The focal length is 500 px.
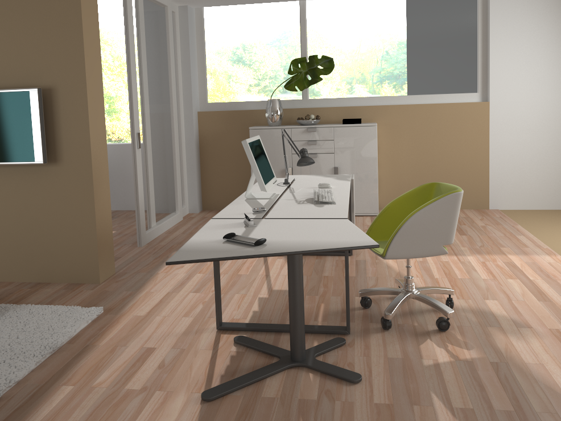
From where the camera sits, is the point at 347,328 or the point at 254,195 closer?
the point at 347,328

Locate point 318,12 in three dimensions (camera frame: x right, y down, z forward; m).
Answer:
(0.48, -2.47, 6.03)

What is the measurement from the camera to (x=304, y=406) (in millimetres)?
2364

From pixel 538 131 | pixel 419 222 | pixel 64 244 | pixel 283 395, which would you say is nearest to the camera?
pixel 283 395

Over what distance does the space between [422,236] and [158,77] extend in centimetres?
359

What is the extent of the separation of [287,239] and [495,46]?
458cm

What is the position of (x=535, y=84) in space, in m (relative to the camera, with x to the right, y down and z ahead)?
(2.99, -1.47, 5.74)

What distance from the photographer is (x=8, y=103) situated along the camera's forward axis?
3.70m

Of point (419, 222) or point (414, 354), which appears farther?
point (419, 222)

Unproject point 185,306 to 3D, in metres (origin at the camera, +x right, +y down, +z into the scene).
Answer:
(-0.65, 0.65, 3.53)

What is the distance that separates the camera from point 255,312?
3385 mm

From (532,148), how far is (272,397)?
4.87 m

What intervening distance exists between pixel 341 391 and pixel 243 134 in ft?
14.4

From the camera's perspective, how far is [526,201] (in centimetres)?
605

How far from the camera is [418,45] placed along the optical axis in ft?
19.5

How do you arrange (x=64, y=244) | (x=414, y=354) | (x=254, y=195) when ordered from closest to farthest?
(x=414, y=354), (x=254, y=195), (x=64, y=244)

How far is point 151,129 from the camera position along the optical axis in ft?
17.1

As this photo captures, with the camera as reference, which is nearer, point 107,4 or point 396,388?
point 396,388

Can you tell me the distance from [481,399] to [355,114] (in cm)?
427

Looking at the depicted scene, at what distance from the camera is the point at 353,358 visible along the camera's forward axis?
9.06 feet

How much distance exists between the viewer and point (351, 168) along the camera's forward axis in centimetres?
590

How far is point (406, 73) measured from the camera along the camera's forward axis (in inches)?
237

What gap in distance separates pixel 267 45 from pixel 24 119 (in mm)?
3371
